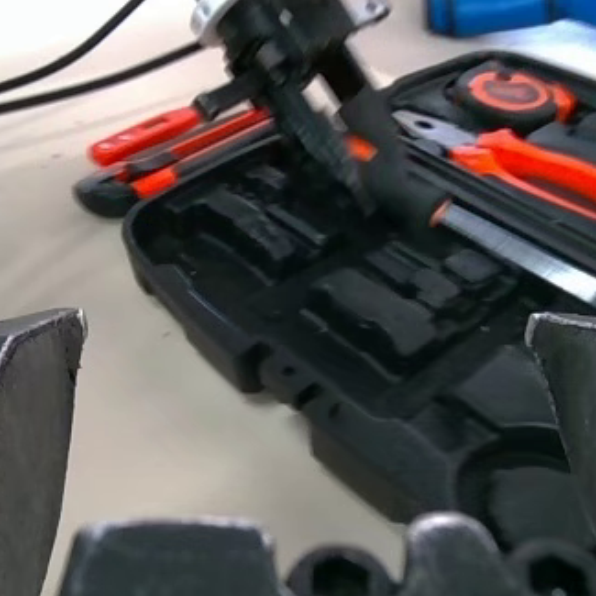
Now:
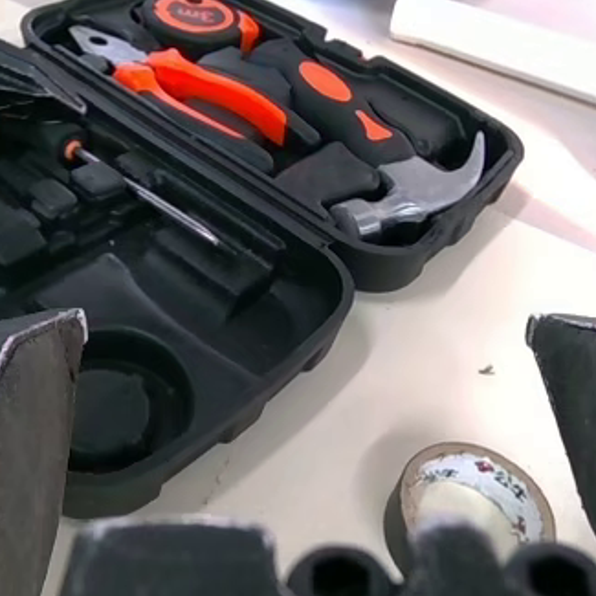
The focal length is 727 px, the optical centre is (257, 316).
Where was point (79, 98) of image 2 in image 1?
[428, 183]
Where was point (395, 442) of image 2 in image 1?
out of view
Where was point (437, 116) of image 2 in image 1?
out of view
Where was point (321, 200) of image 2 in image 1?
out of view
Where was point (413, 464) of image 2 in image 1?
out of view
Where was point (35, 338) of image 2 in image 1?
on the gripper
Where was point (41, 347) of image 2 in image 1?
on the gripper
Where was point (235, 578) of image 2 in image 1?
on the gripper
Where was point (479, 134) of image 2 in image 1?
out of view
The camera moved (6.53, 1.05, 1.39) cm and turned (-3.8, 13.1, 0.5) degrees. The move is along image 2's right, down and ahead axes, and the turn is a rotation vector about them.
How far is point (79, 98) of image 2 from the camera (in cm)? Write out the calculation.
Same point in image 1: (428, 183)
Lens distortion: small
With the camera's turn undone = (428, 183) rotated by (3.8, -13.1, -0.5) degrees = (259, 136)
Parallax in x = 259 - 79 = 180 px
Pixels from centre = 259 - 257 = 2 px
Depth = (focal length · move right - pixels from centre · move ahead) / parallax = (727 · 6.53 - 2 · 1.39) / 180 = (4747.31 - 2.78) / 180 = 4744.53 / 180 = 26.4 cm
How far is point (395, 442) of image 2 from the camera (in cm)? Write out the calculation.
Same point in image 1: out of view, so can't triangulate
Depth by eye ≈ 23.8 cm
